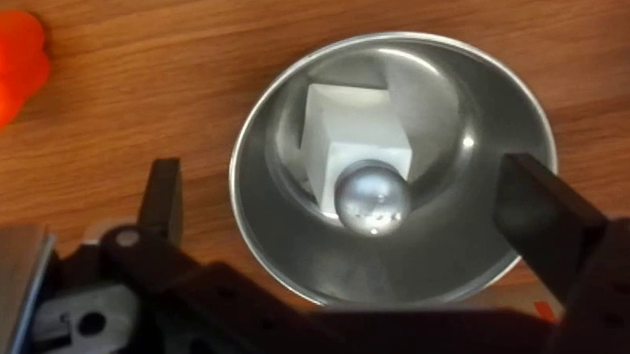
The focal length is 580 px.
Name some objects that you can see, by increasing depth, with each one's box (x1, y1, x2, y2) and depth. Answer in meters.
1. silver ball: [334, 160, 410, 237], 0.190 m
2. white block: [301, 84, 412, 218], 0.214 m
3. metal bowl: [230, 32, 557, 307], 0.256 m

